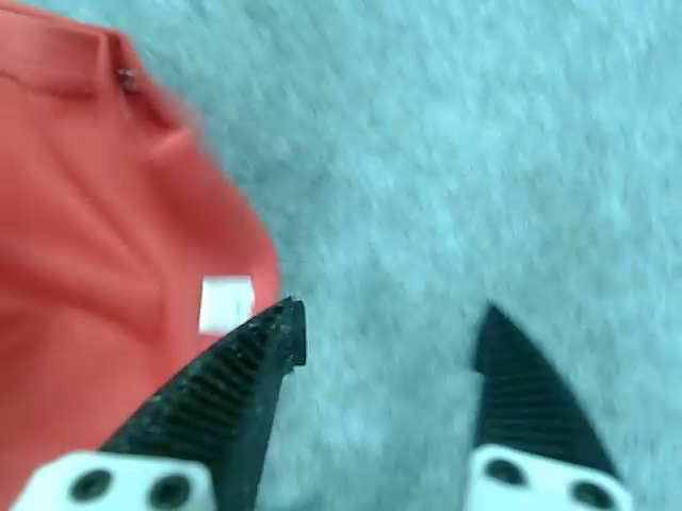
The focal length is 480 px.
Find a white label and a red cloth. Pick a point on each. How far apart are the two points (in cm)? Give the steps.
White label: pixel (226, 303), depth ≈ 16.0 cm
Red cloth: pixel (97, 224), depth ≈ 14.8 cm
Difference in the image plane ≈ 4.5 cm
Depth difference = 16.0 - 14.8 = 1.2 cm
Distance = √(difference in the image plane² + depth difference²) = √(4.5² + 1.2²) = 4.7 cm
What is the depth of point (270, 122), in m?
0.163
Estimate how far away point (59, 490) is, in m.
0.071
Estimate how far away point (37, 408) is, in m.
0.155
